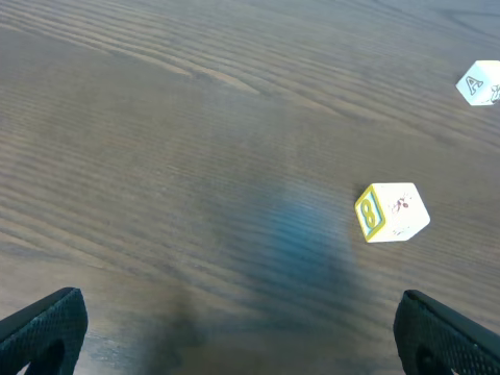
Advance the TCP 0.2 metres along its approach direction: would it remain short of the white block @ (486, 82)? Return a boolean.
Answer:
True
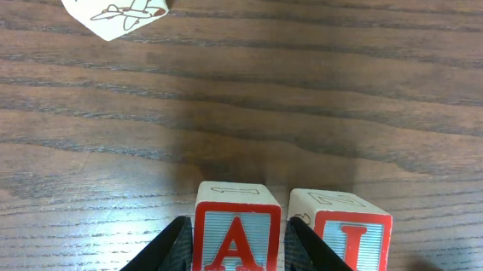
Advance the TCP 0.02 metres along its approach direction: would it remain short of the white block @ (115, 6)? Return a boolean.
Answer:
True
